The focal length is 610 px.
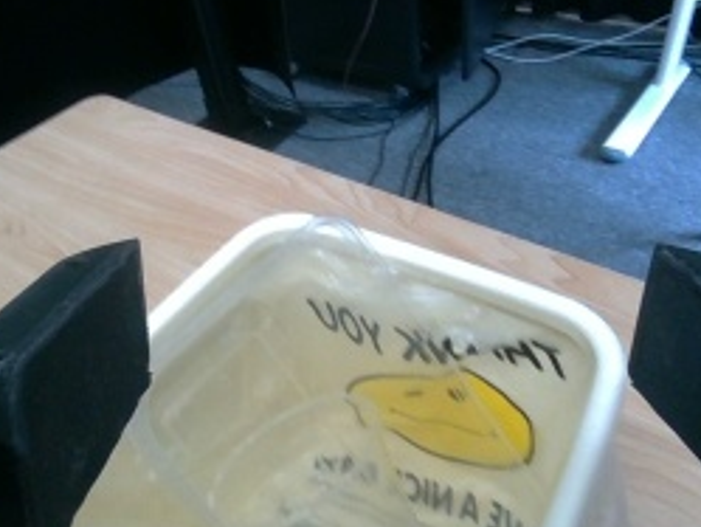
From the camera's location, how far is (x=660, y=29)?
6.033 feet

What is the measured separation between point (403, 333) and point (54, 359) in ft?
0.660

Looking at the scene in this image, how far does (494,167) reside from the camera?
1531 millimetres

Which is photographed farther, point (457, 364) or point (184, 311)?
point (457, 364)

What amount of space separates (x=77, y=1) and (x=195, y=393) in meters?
1.323

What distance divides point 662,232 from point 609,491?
1.255 m

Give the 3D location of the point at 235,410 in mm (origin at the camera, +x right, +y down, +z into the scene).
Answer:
(-49, 62, 261)

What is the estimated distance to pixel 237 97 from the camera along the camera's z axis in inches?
64.69

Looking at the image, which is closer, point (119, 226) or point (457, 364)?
point (457, 364)

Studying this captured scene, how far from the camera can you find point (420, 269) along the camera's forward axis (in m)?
0.237

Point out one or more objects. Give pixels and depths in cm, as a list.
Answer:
- tub (367, 418): 30.5 cm

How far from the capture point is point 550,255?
0.434 meters

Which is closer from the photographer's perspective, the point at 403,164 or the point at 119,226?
the point at 119,226

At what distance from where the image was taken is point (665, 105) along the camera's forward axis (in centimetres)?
160.6

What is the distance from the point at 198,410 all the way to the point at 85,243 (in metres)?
0.309

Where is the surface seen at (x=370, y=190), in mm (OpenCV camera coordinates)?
(16, -61, 509)

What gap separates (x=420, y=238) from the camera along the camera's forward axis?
0.461 metres

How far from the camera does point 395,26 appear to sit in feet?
4.937
